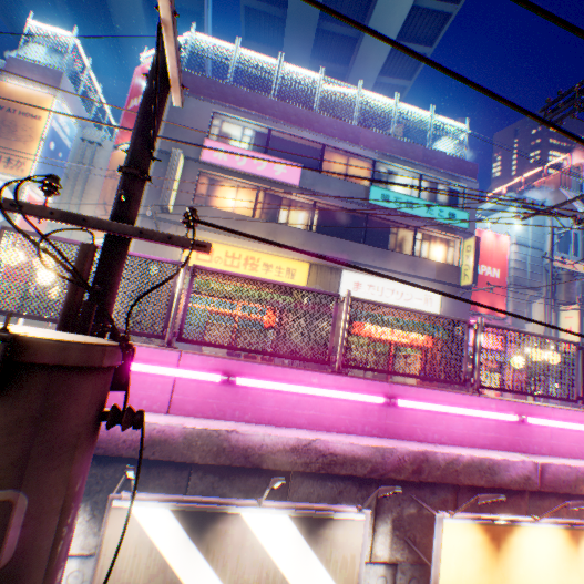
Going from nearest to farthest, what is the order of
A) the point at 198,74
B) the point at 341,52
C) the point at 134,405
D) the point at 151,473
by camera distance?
the point at 151,473
the point at 134,405
the point at 198,74
the point at 341,52

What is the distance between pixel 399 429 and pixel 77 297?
14.8ft

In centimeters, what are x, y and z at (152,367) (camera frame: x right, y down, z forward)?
(-170, 91, 439)

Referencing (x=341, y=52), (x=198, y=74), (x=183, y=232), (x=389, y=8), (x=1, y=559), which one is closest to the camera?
(x=1, y=559)

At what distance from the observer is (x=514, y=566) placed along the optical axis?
4.31 metres

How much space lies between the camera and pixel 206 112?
16.1 m

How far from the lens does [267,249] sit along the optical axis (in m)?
16.0

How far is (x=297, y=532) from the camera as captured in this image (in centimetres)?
379

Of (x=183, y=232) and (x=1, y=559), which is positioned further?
(x=183, y=232)

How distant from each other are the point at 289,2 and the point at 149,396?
2703 cm

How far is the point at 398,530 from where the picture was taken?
4.69 m

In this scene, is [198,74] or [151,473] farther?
[198,74]

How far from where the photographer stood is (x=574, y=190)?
28738 millimetres

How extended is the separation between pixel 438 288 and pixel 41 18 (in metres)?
37.3

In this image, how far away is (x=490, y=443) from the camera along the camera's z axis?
555 cm

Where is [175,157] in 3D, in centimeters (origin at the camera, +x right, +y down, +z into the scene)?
(-479, -556, 1466)

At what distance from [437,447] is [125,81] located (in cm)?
4460

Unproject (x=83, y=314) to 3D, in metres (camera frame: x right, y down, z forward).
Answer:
(-1.55, 0.16, 2.70)

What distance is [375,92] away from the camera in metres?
31.1

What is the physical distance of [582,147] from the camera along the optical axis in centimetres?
6510

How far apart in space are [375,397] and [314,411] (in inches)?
34.6

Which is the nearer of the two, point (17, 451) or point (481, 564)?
point (17, 451)

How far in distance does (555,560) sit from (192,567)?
4.43 meters
